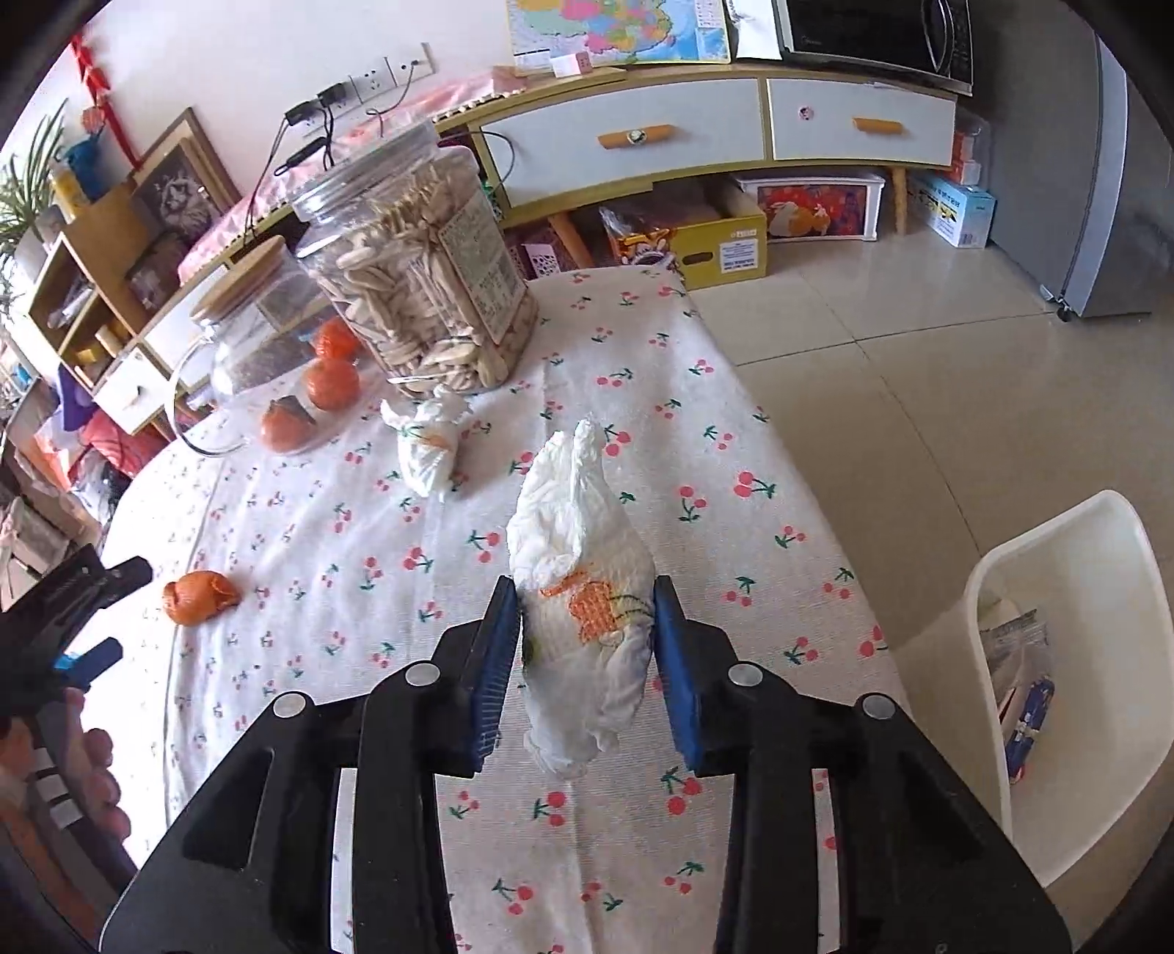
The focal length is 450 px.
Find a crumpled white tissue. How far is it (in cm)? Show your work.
Pixel: (580, 529)
Endpoints: (522, 603), (653, 591)
Size in the image = sqrt((653 - 522)^2 + (603 - 591)^2) = 132 px
Actual size: about 3.2 cm
Distance from the camera = focal length * actual size / size in the image = 450 * 3.2 / 132 = 10.9 cm
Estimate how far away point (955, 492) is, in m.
0.45
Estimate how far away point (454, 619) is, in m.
0.18
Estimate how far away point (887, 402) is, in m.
0.54
